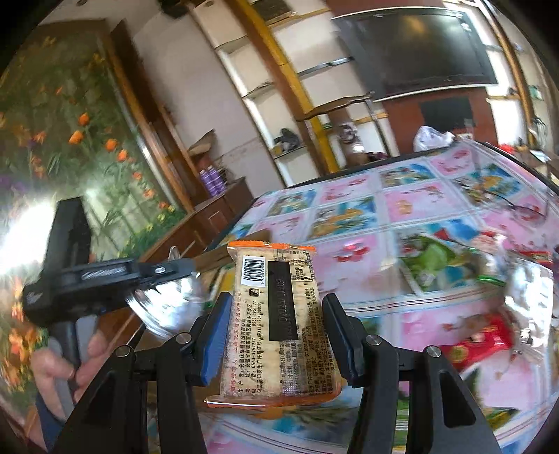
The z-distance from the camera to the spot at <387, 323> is 6.7 in.
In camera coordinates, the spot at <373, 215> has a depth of 13.2 in.
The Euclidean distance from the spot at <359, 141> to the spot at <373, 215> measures 32.8 in.
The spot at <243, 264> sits 5.5 in from the camera.
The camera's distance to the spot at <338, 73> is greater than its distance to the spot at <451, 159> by 30.4 in.
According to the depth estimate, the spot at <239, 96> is 47.5 in from the camera.
